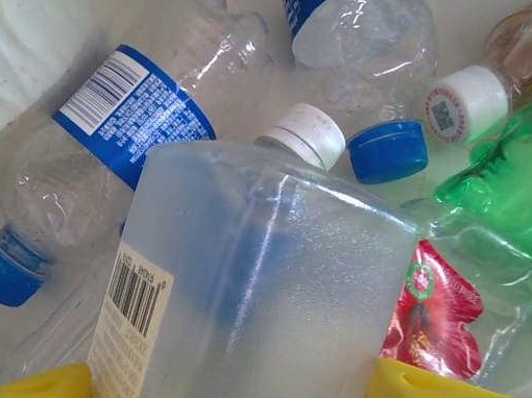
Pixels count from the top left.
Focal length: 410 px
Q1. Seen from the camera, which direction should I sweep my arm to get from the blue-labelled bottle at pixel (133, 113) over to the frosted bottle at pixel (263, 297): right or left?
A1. right

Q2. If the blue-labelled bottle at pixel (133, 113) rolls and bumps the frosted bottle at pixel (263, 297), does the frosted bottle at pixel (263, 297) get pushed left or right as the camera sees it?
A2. right

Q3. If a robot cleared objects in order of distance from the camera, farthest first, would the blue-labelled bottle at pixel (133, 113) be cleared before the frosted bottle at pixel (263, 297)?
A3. yes

